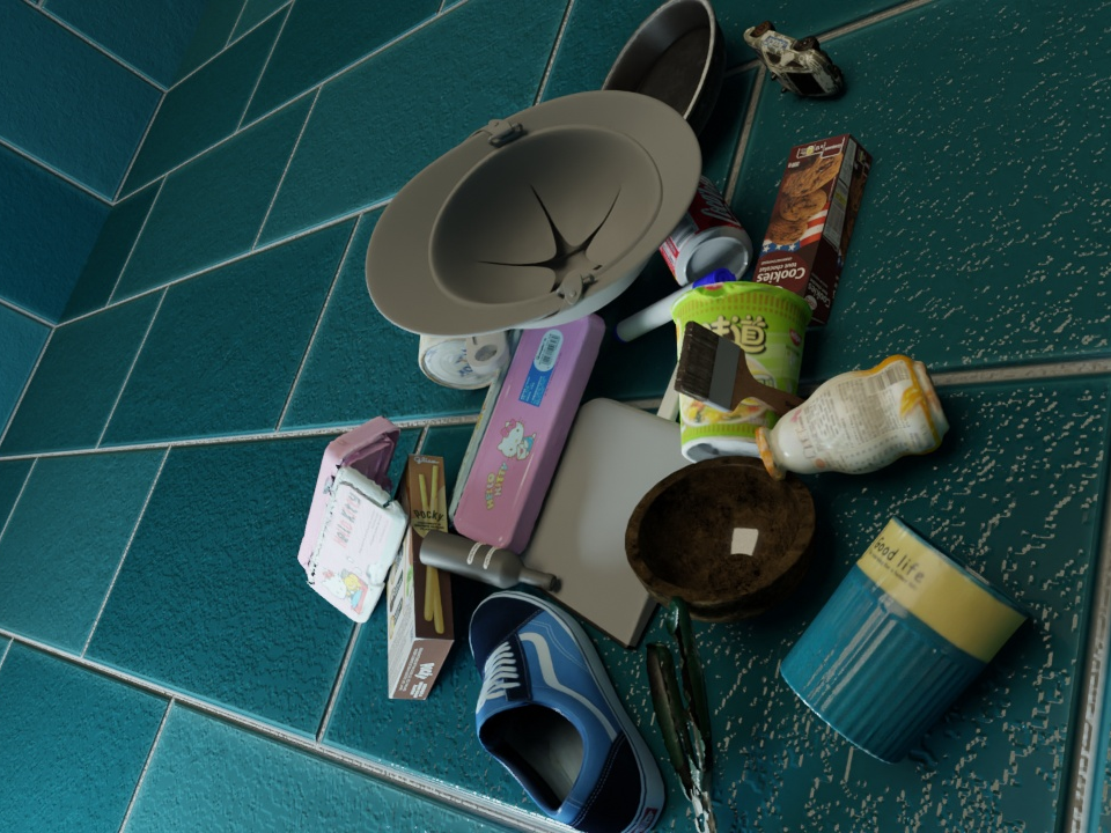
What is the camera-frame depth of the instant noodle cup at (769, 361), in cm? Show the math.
Opposite edges: (741, 280), (741, 455)
Real span parallel to the image plane ≈ 12.1 cm
Apparent span = 455 - 280 = 175 px
Focal length ≈ 1060 px
Distance = focal length · real span / apparent span = 1060 · 12.1 / 175 = 73.3 cm
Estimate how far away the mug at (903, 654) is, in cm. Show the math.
Opposite edges: (963, 566), (832, 729)
Real span parallel to the image plane ≈ 11.5 cm
Apparent span = √((963 - 832)² + (729 - 566)²) = 209 px
Distance = focal length · real span / apparent span = 1060 · 11.5 / 209 = 58.3 cm
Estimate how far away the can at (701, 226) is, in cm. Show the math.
Opposite edges: (695, 191), (747, 270)
Real span parallel to the image plane ≈ 7.6 cm
Apparent span = √((747 - 695)² + (270 - 191)²) = 95 px
Distance = focal length · real span / apparent span = 1060 · 7.6 / 95 = 84.8 cm
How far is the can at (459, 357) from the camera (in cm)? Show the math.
Opposite edges: (418, 364), (510, 359)
Real span parallel to the image plane ≈ 8.7 cm
Apparent span = √((510 - 418)² + (364 - 359)²) = 92 px
Distance = focal length · real span / apparent span = 1060 · 8.7 / 92 = 100.2 cm
